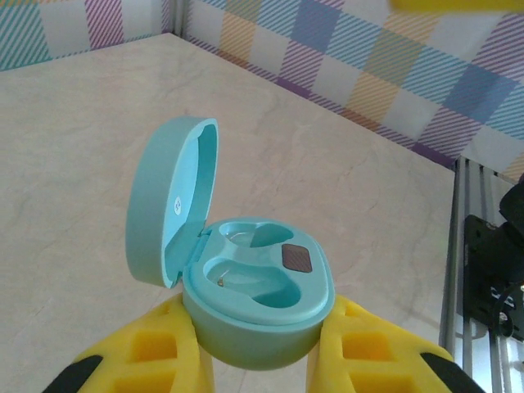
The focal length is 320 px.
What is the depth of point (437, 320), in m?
0.358
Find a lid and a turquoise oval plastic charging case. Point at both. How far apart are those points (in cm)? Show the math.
Lid: pixel (160, 214), depth ≈ 6.4 cm
Turquoise oval plastic charging case: pixel (270, 327), depth ≈ 6.7 cm
Difference across the image ≈ 3.2 cm
Depth difference = 6.7 - 6.4 = 0.3 cm
Total distance = √(difference across the image² + depth difference²) = √(3.2² + 0.3²) = 3.2 cm
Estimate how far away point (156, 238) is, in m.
0.066
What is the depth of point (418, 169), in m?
0.590
